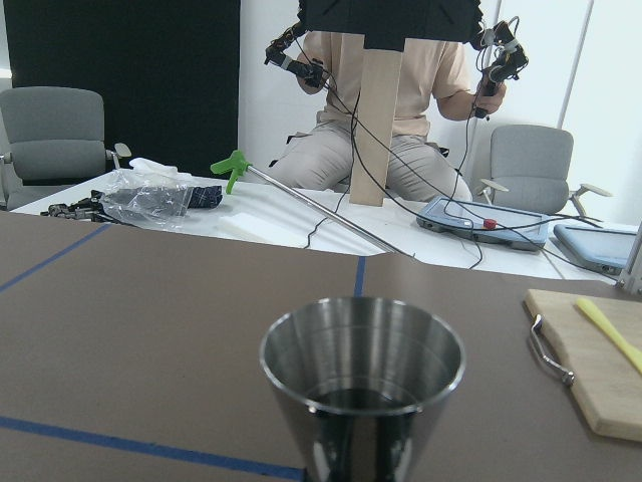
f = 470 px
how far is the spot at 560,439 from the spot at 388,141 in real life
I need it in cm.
94.6 cm.
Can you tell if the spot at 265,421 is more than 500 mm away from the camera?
No.
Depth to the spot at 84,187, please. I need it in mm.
1180 mm.
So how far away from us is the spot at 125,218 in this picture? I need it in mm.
926 mm.
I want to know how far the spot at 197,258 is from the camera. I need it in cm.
64.4 cm.
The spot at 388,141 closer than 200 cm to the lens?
Yes.
